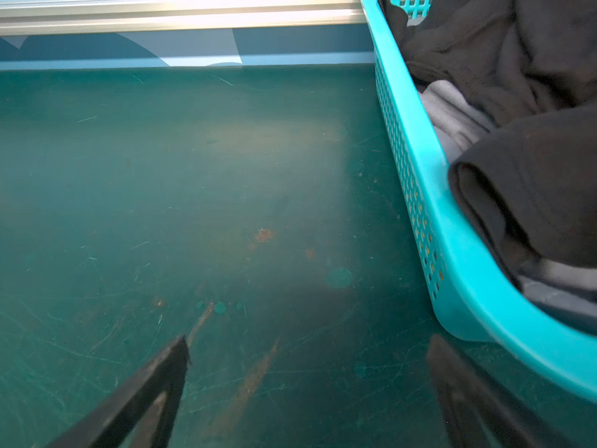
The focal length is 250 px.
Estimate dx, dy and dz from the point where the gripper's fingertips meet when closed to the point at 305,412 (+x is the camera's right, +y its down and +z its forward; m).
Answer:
(0.004, 0.052, 0.047)

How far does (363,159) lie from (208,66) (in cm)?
29.7

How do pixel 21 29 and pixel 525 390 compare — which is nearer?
pixel 525 390

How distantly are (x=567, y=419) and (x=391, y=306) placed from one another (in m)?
0.099

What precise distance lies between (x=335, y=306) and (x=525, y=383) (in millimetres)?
114

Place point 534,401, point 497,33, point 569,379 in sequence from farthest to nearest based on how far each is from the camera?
1. point 497,33
2. point 534,401
3. point 569,379

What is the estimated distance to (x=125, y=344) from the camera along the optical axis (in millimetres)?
167

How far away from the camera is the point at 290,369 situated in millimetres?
155

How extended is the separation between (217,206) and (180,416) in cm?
14.2

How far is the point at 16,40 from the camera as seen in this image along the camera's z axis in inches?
14.59

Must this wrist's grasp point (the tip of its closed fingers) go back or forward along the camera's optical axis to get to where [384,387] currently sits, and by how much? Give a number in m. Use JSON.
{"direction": "forward", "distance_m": 0.052}

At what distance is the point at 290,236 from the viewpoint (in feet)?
0.680

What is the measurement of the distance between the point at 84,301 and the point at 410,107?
0.815 ft

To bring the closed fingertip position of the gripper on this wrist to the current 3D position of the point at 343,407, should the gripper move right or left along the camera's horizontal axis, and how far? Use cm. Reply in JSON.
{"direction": "right", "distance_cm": 2.5}

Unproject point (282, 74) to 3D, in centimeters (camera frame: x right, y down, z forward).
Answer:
(-2.3, -20.8, 36.2)

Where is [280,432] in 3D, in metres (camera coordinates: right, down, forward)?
(-0.009, 0.104, 0.140)

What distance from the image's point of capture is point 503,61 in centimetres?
17.4

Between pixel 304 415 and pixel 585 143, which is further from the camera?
pixel 304 415

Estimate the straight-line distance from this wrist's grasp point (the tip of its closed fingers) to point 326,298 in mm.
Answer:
84

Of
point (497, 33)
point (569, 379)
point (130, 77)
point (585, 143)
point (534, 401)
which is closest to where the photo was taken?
point (569, 379)

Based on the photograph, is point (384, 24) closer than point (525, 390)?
No

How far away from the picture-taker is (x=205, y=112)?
31.3cm

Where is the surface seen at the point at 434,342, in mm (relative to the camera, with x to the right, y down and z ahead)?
(50, 41, 94)

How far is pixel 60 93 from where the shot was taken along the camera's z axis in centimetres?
35.5

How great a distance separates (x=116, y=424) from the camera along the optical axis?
6.5 centimetres

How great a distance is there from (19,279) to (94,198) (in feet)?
0.257

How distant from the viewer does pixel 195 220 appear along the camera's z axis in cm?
22.1
